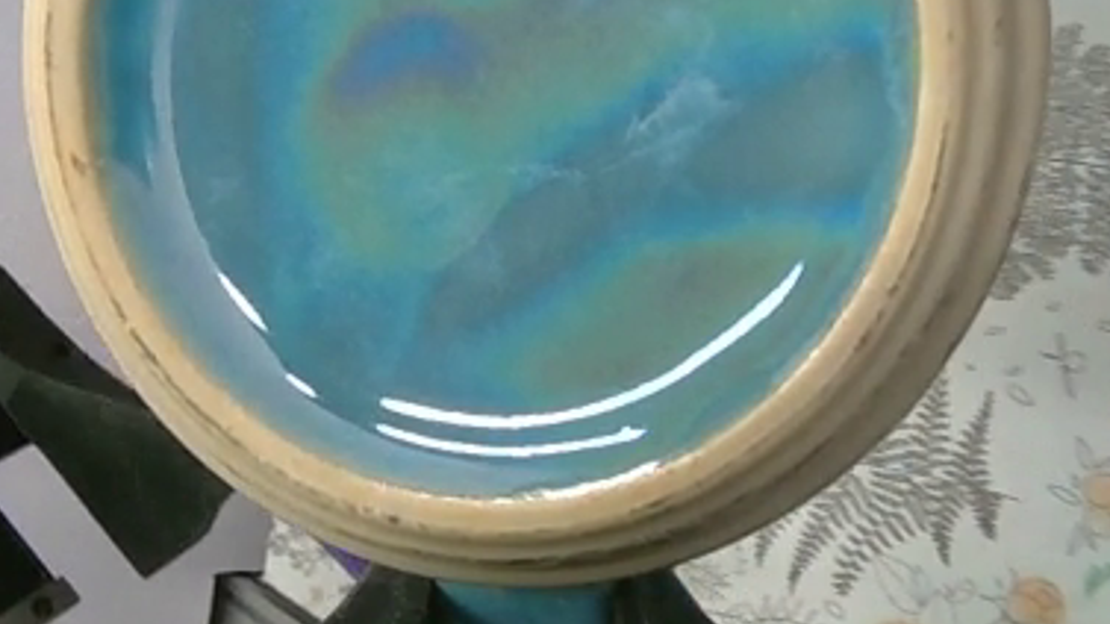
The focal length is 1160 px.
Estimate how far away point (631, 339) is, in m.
0.09
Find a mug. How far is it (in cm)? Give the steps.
Location: (540, 57)
Edges: (60, 244), (1005, 244)
Size in the image = 1005 - 60 = 945 px
Actual size ~ 7.5 cm
Depth = focal length * actual size / size in the image = 1160 * 7.5 / 945 = 9.2 cm
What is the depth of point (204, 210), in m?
0.10
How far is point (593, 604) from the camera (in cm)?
10.9
